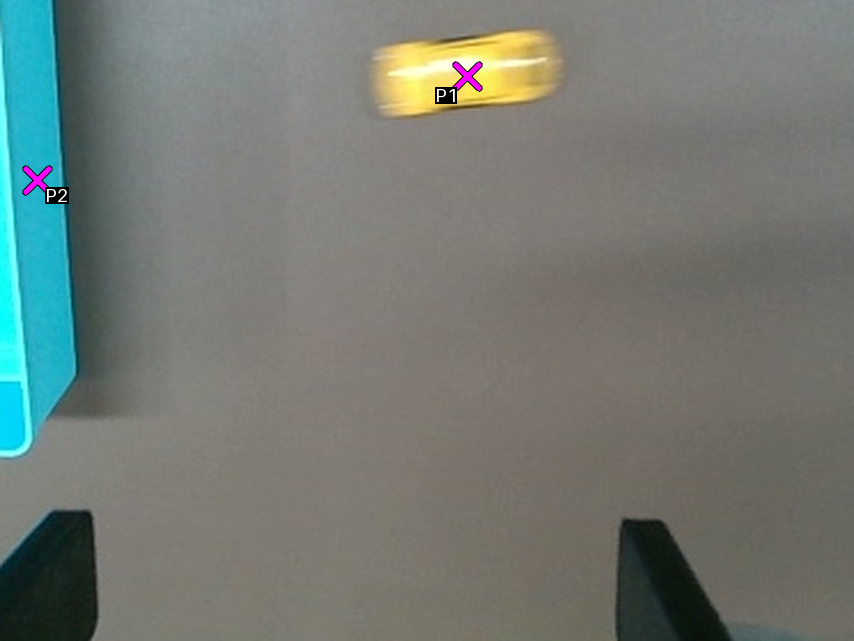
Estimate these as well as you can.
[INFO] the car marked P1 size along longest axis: 5 inches.
